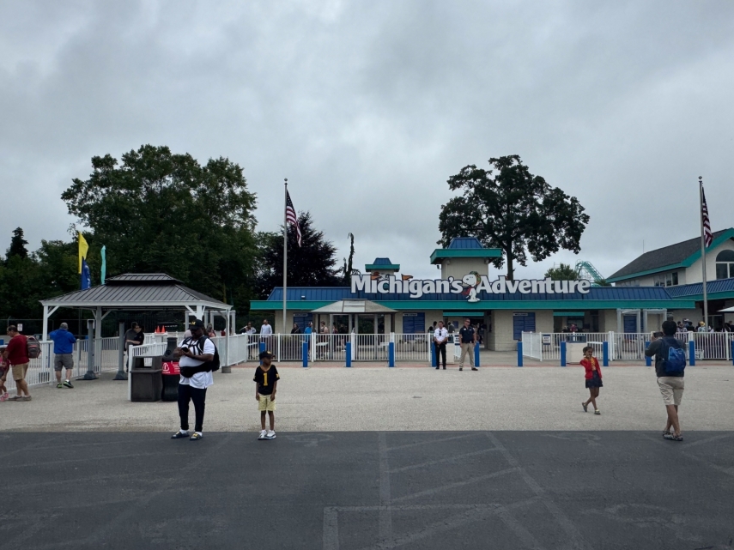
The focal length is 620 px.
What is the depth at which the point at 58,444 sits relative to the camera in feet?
28.8

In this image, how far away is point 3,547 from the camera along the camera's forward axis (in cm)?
485

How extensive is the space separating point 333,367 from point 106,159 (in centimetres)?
3007

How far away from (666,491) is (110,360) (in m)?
19.3

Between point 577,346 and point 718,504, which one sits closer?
point 718,504

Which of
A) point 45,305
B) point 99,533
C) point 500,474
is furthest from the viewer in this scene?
point 45,305

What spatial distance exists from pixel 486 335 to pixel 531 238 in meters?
23.5

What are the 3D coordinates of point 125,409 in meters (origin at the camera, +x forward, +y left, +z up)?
(12.20, 4.78, -2.67)

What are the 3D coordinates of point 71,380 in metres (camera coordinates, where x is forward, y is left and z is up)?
(17.56, 8.41, -3.01)

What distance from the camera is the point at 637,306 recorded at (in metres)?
35.2

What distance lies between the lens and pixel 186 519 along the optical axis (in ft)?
18.0

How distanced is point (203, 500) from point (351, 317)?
2551cm

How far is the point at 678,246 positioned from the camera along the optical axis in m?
45.3

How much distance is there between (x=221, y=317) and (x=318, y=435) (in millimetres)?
34290

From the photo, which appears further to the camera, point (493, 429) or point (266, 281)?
point (266, 281)

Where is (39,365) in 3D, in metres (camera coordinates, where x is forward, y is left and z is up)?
(16.40, 8.72, -2.42)

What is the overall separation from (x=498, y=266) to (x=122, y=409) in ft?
167

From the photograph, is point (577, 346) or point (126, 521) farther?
point (577, 346)

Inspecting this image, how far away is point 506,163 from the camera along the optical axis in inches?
2313

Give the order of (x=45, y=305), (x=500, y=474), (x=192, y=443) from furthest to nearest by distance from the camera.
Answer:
1. (x=45, y=305)
2. (x=192, y=443)
3. (x=500, y=474)

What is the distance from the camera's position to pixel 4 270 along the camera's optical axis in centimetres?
4529

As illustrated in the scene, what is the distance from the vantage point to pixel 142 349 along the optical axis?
1495 cm

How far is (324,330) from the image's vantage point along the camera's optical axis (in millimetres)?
28572
